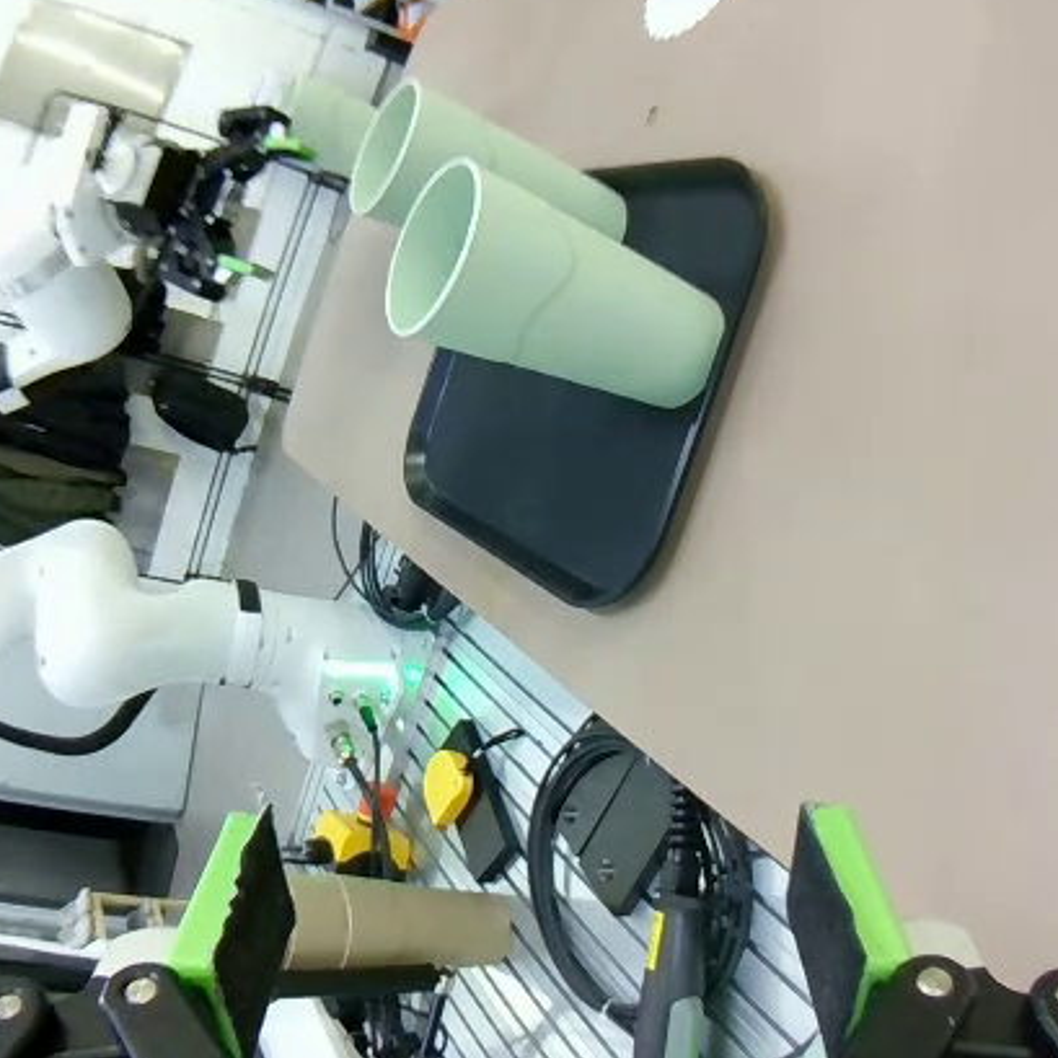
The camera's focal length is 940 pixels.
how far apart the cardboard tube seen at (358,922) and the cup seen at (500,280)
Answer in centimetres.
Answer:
It comes to 51 cm.
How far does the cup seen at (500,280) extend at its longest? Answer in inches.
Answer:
Estimated 7 in.
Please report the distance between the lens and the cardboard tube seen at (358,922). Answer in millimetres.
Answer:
Looks like 690 mm.
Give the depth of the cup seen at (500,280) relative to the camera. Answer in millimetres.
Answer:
391 mm, roughly.
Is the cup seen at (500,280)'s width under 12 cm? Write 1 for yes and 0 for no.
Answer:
1
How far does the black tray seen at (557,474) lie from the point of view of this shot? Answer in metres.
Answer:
Depth: 0.58 m.
